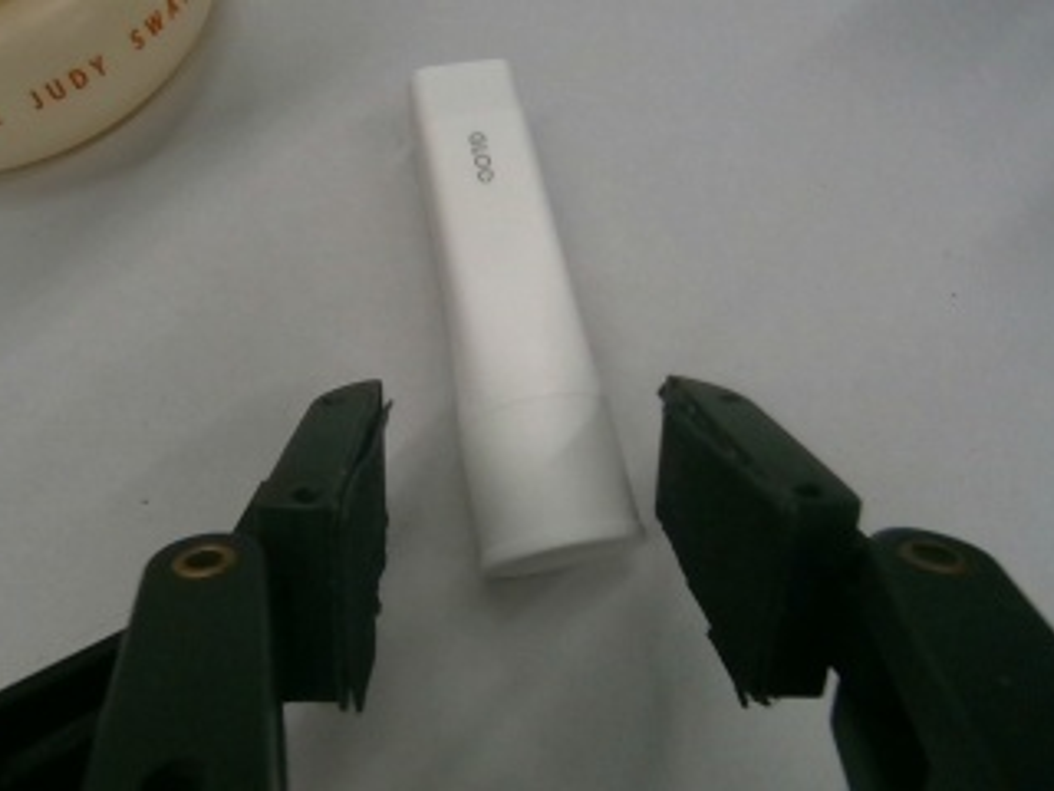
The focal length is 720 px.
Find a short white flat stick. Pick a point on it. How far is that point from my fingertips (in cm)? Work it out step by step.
Where the fingertips would meet: at (516, 436), depth ≈ 11.2 cm
Short white flat stick: at (522, 311), depth ≈ 10.9 cm
Ahead = object depth − fingertip depth = 10.9 − 11.2 = -0.3 cm
Right of the fingertips ≈ 0.1 cm
Down from the fingertips ≈ -1.9 cm
Straight-line distance = √(ahead² + right² + down²) = √((-0.3)² + 0.1² + (-1.9)²) = 1.9 cm
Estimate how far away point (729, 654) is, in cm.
8.0
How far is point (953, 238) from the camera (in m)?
0.14
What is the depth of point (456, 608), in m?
0.11
